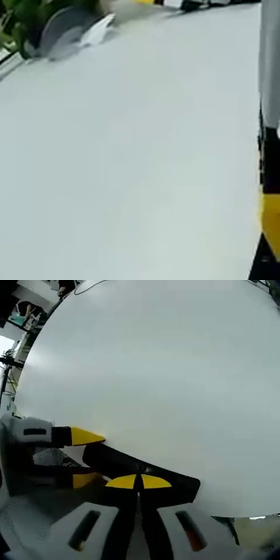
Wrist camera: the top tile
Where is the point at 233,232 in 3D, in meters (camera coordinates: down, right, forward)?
(0.050, 0.051, 0.151)

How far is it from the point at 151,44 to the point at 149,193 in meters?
0.297

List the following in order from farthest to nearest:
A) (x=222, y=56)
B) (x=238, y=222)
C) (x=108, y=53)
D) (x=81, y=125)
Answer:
(x=108, y=53) → (x=222, y=56) → (x=81, y=125) → (x=238, y=222)

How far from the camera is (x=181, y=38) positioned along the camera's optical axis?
0.422 metres

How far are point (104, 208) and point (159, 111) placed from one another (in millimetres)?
108

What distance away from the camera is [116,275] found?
0.517 feet

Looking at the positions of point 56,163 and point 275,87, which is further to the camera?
point 56,163

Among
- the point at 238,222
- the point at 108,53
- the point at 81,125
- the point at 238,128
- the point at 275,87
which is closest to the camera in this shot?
the point at 275,87

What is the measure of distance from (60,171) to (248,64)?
21.3 cm

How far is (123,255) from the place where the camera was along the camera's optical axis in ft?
0.545

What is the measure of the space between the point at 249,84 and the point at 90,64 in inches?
10.30

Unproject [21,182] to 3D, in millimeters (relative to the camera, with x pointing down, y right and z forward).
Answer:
(30, -113, 268)

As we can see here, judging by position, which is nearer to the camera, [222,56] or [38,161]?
[38,161]

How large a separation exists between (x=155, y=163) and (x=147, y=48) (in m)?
0.255

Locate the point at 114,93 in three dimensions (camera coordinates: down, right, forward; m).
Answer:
(-0.052, -0.031, 0.335)

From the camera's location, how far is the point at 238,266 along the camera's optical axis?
135 mm

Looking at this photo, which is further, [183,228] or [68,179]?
[68,179]

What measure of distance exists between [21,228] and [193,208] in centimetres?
13.9

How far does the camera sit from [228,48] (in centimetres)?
35.2

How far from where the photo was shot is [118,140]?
0.258 m

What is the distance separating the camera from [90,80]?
1.291 feet

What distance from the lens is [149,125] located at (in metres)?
0.259

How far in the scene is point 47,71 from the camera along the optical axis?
1.674ft
